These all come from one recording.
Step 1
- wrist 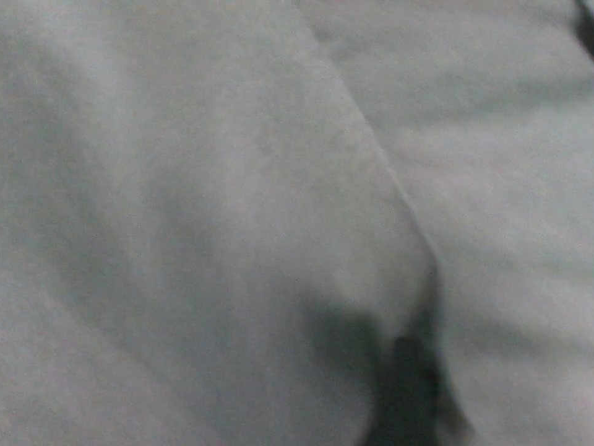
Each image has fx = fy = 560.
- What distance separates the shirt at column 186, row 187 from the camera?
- It's 6.1 inches away.
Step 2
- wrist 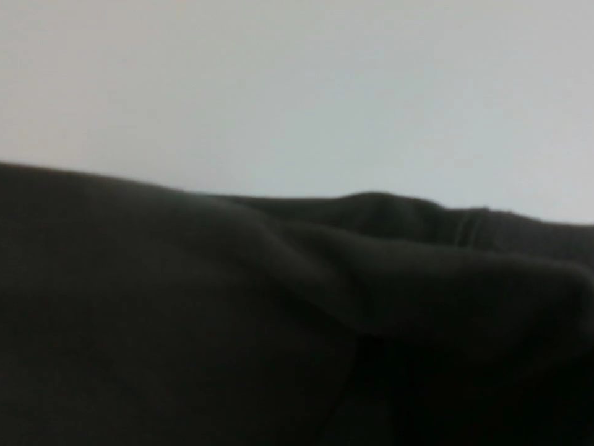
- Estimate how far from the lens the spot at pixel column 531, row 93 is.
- Around 4.5 inches.
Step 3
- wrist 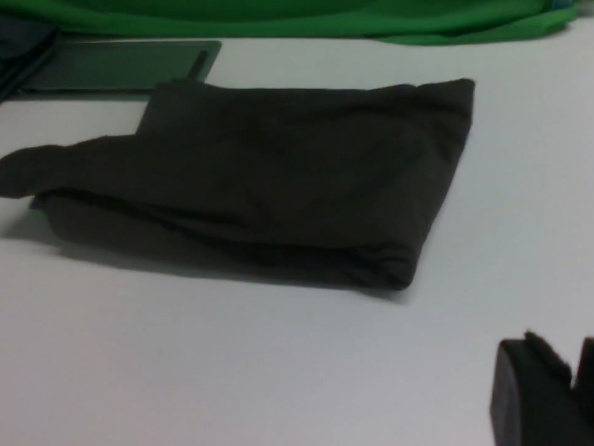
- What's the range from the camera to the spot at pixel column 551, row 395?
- The depth is 3.3 inches.
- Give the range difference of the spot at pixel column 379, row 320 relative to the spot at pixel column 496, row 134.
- Estimated -4.2 inches.
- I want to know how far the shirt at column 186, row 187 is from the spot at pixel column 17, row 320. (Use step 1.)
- Looks like 2.2 inches.
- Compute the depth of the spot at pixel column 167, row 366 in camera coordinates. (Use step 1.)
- Estimated at 6.0 inches.
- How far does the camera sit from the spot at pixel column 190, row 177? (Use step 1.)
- The depth is 6.1 inches.
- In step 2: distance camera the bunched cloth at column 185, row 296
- The depth is 5.1 inches.
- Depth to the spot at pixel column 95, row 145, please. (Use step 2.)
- 5.3 inches from the camera.
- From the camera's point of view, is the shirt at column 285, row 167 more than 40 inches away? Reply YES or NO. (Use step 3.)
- NO.
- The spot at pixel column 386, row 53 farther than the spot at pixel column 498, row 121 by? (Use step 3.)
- It's 4.0 inches farther away.
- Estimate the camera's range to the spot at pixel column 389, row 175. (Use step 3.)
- Roughly 17.3 inches from the viewpoint.
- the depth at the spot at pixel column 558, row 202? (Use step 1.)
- That's 6.0 inches.
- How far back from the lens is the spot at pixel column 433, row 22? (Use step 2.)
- Around 4.7 inches.
